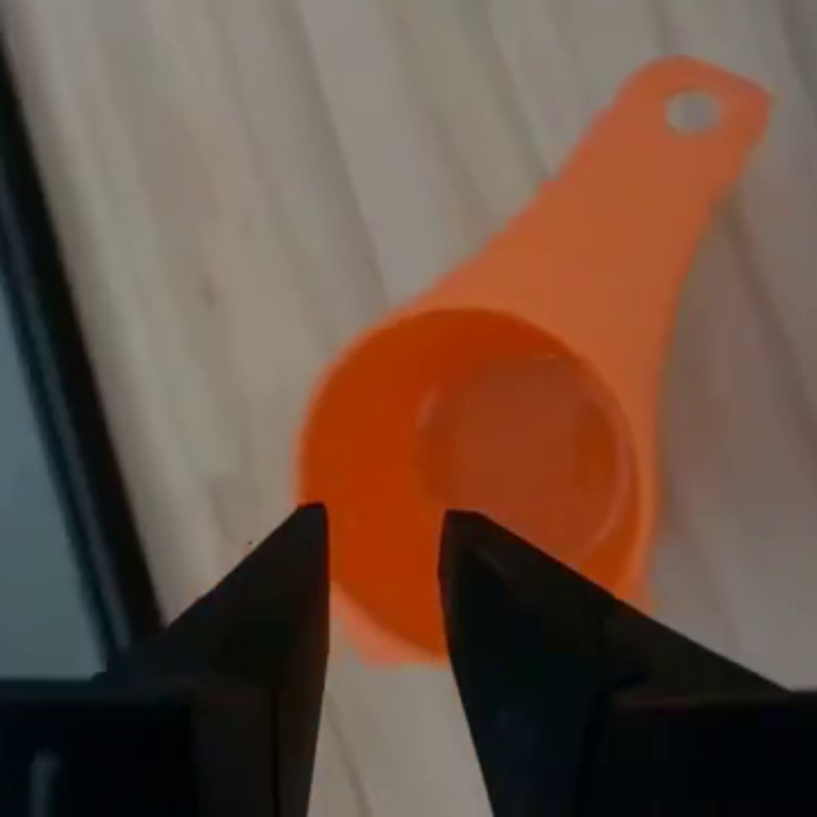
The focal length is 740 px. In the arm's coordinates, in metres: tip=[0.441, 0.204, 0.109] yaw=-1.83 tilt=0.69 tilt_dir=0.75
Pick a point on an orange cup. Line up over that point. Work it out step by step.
Orange cup: pixel (493, 491)
Spot straight below the gripper: (598, 483)
Error right in the image ≈ -0.029 m
Error up in the image ≈ -0.004 m
Image right, in the arm's axes = (cos(yaw), sin(yaw)) = (cos(-1.83), sin(-1.83)) = (-0.256, -0.967)
Image up, in the arm's axes = (-sin(yaw), cos(yaw)) = (0.967, -0.256)
Move = error right × image right + error up × image up = -0.029 × (-0.256, -0.967) + (-0.004) × (0.967, -0.256) = (0.004, 0.029) m
Target = tip + move = (0.441, 0.204) + (0.004, 0.029) = (0.445, 0.233) m
Distance to move = √(0.004² + 0.029²) = 0.029 m
Lined up before the move (within 0.02 m)? 0.029 ≥ 0.02, so no
